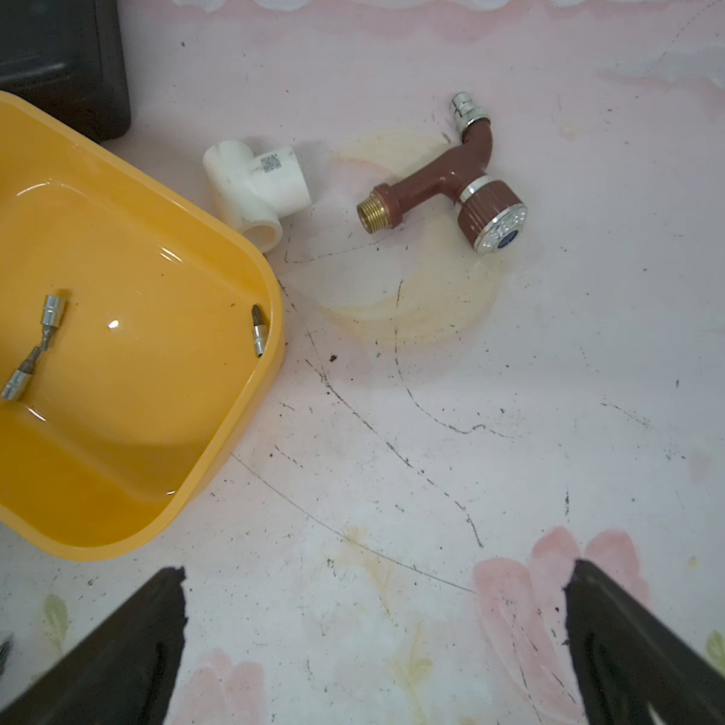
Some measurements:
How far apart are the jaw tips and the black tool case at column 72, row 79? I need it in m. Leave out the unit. 0.309
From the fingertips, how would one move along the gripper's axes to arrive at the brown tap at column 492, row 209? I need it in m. 0.070 right; 0.051 up; 0.194 forward
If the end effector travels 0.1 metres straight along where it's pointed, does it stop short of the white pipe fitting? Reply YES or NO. YES
